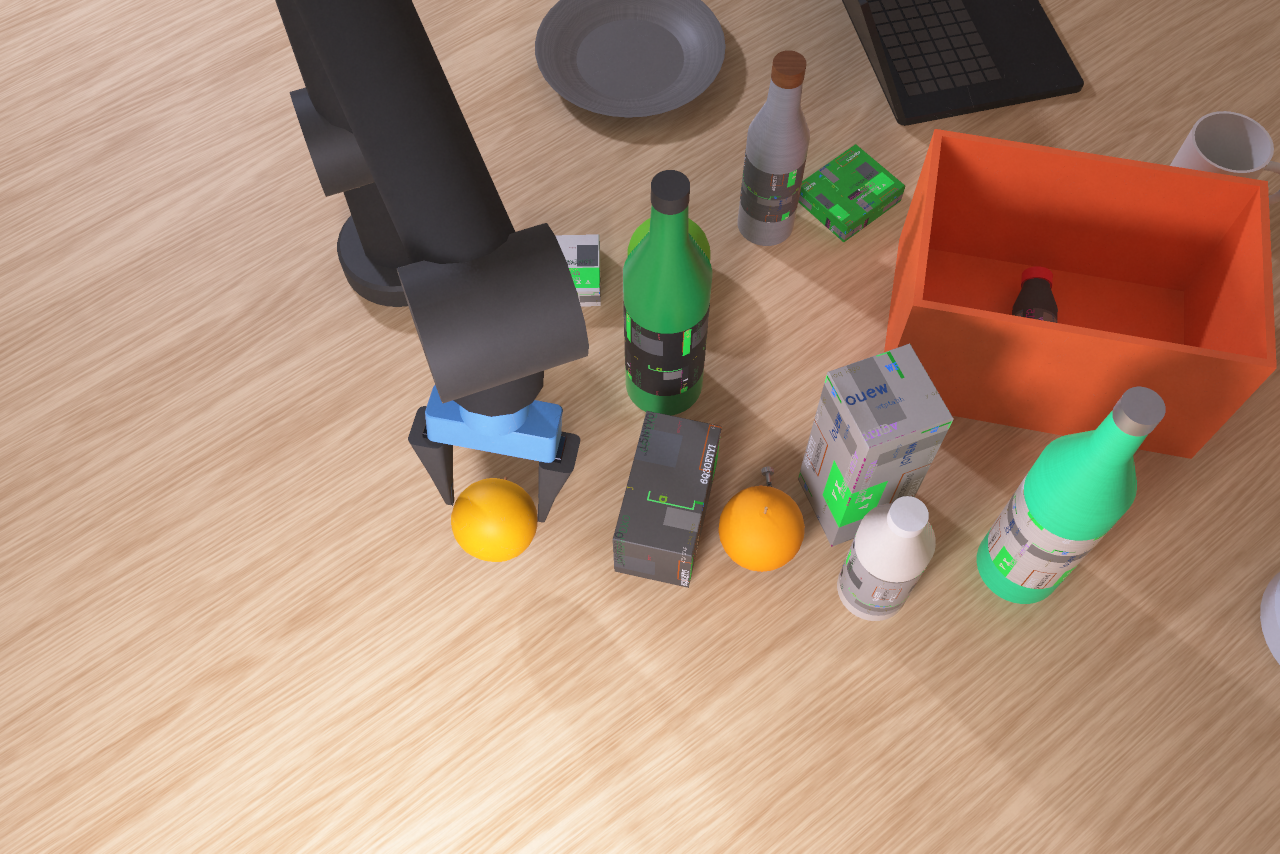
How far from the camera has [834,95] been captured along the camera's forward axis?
52.52 inches

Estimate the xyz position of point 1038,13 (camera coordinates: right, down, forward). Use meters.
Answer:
(0.467, -0.485, 1.377)

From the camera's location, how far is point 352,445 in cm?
112.8

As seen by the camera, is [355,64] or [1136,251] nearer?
[355,64]

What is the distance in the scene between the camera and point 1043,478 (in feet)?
2.952

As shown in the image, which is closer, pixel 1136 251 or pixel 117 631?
pixel 117 631

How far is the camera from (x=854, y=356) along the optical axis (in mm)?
1173

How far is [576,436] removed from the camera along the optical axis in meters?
0.923

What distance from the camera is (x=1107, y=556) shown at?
107.4cm

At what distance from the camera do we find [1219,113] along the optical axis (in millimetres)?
1204

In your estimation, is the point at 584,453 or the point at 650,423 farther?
the point at 584,453

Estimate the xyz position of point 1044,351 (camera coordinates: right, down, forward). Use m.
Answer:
(0.350, -0.065, 1.017)

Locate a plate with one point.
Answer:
(630,53)

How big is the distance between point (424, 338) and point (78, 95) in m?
0.848

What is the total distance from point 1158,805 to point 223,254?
1.031 m

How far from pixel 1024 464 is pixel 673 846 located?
0.484m

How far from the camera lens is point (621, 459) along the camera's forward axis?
3.677ft

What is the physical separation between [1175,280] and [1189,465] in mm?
202
